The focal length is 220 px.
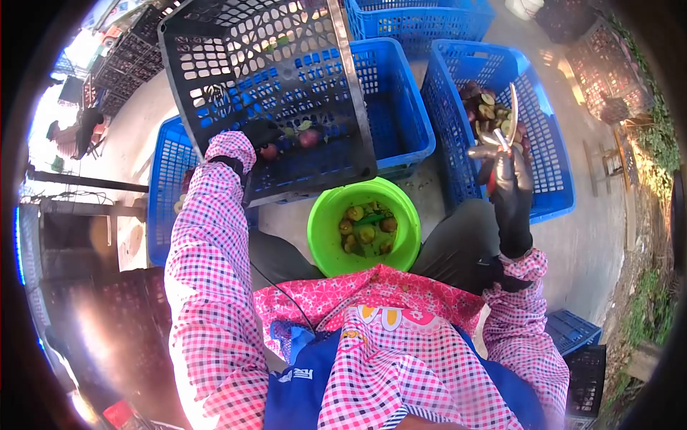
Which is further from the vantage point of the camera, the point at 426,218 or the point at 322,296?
the point at 426,218

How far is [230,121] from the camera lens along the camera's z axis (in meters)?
0.53

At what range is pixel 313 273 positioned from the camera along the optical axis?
0.53 m

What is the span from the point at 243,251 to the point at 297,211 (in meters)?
0.54

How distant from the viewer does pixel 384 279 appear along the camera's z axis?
461 millimetres

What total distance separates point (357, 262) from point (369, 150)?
1.444ft

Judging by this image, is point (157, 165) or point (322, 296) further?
point (157, 165)

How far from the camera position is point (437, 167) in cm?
71.7

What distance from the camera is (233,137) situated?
0.34m

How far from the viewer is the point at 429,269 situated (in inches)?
16.06

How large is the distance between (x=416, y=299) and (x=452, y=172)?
0.40m

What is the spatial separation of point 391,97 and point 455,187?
379mm

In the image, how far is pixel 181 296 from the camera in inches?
6.89

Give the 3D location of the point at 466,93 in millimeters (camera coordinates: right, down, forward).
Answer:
(414, -467, 629)

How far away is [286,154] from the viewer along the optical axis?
0.62 m

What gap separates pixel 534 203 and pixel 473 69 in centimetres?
51.9

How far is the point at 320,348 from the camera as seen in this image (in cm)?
26.6

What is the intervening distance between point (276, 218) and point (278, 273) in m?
0.41

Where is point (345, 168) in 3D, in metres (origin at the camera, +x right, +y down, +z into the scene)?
(-0.016, -0.111, 0.454)

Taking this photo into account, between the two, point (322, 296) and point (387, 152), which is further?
point (387, 152)

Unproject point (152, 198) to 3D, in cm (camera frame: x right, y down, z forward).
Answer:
(-77.0, -8.5, 57.0)
